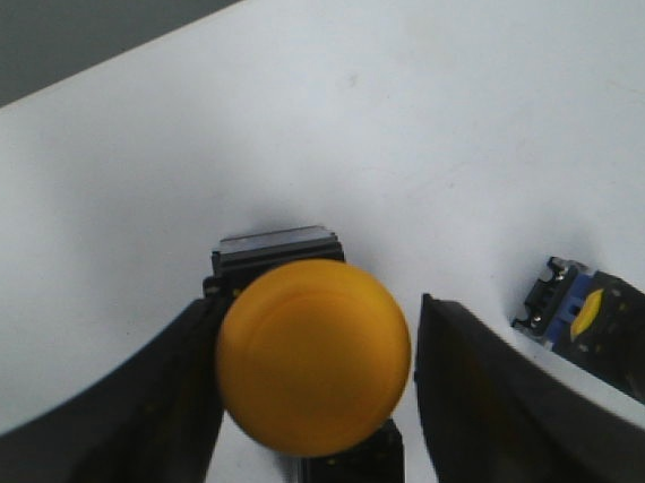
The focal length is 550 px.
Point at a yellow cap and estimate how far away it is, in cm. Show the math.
Pixel: (315, 350)
Edges: (313, 260), (313, 455)
Span in pixels = 455 - 260 = 195 px
Real span ~ 3.7 cm
Depth = focal length * real span / span in pixels = 550 * 3.7 / 195 = 10.4 cm
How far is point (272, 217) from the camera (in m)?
0.177
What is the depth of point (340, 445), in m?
0.106
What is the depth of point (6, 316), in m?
0.166
